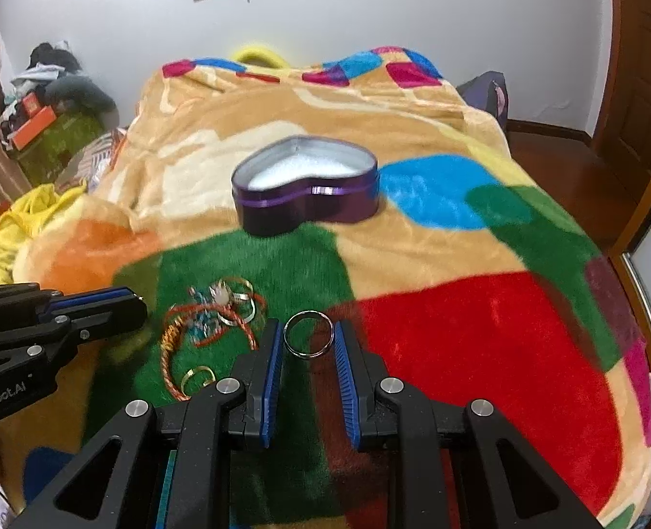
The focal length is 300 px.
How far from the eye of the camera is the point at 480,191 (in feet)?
0.672

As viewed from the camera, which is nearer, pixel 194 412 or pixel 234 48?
pixel 194 412

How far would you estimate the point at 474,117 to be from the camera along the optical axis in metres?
0.415

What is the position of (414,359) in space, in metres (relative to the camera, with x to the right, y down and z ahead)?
(0.039, 0.042, 0.123)

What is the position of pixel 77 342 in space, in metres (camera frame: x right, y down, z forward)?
(-0.111, 0.037, 0.097)

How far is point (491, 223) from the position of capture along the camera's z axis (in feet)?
0.585

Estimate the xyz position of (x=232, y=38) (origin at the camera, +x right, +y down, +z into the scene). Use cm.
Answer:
(-42.0, -106.7, 105.9)

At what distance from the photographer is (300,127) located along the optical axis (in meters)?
0.303

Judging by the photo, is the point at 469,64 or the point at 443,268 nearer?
the point at 443,268

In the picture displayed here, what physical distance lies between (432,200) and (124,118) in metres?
1.883

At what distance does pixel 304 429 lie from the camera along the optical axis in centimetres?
10.9

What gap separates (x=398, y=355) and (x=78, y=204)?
0.297 meters

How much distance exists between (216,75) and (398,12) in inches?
39.63

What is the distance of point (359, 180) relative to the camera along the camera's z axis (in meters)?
0.178

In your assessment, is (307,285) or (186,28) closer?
(307,285)

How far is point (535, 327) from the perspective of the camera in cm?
12.0

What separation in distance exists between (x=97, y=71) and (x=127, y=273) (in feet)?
5.958

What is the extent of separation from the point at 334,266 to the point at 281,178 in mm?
83

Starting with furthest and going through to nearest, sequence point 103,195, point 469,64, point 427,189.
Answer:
point 469,64 → point 103,195 → point 427,189

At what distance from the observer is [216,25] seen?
99.6 cm

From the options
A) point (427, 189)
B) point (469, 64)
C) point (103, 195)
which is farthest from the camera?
point (469, 64)

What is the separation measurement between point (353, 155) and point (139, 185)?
0.235 m

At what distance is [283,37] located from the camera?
42.29 inches
